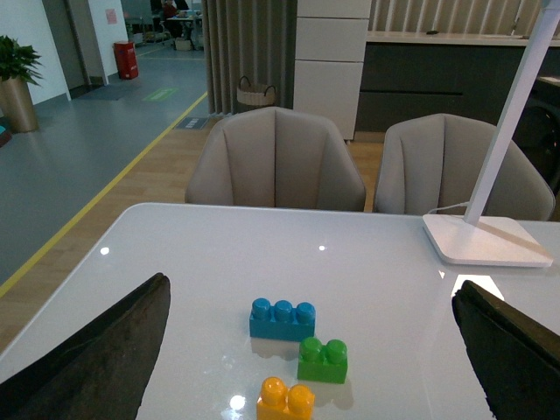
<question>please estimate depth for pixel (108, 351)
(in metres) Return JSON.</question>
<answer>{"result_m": 0.070}</answer>
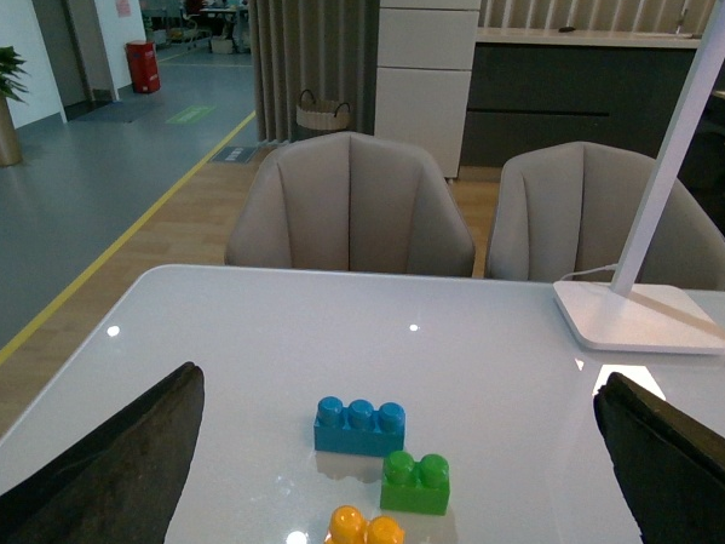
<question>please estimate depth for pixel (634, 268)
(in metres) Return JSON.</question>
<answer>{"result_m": 0.760}</answer>
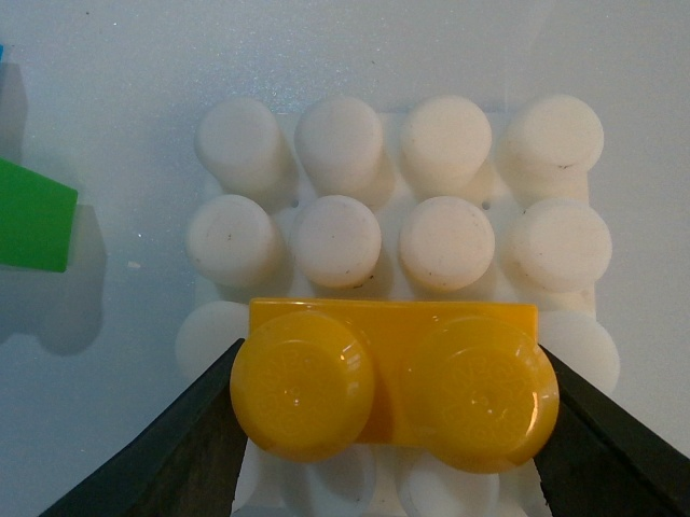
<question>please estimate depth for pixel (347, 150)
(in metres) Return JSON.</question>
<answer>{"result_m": 0.126}</answer>
